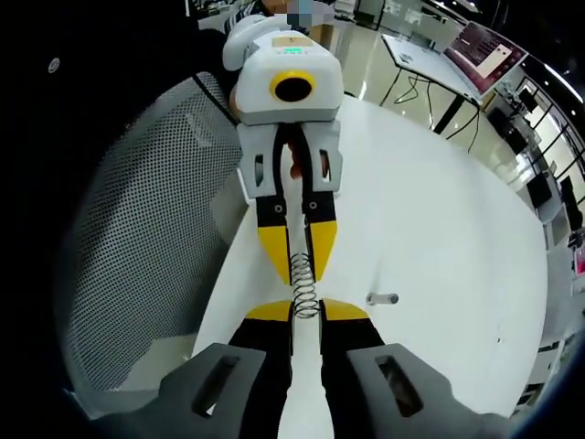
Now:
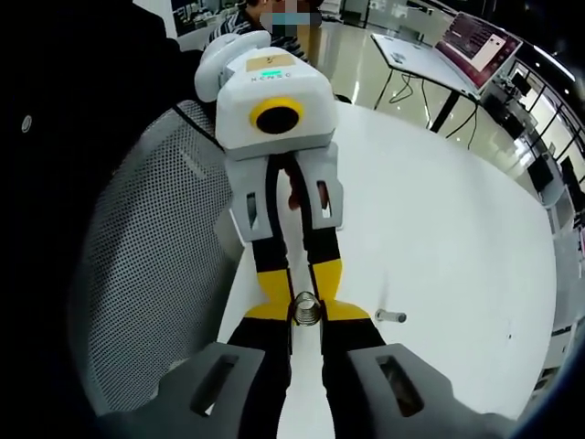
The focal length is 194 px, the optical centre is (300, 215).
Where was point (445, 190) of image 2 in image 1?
[443, 188]
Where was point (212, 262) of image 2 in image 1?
[208, 236]
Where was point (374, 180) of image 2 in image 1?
[374, 171]
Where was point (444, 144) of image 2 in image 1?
[446, 146]
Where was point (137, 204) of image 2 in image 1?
[140, 168]
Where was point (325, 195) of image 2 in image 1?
[326, 163]
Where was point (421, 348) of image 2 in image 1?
[412, 341]
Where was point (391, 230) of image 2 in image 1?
[388, 219]
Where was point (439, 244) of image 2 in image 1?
[434, 239]
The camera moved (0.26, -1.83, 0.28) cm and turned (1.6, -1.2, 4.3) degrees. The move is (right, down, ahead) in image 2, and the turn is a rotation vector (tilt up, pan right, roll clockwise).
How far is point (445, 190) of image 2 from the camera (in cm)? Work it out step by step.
Same point in image 1: (443, 188)
Lens distortion: too large to triangulate
Depth by eye: about 30.5 cm
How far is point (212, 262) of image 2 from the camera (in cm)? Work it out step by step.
Same point in image 1: (208, 236)
Lens distortion: too large to triangulate
Depth by eye: about 22.7 cm
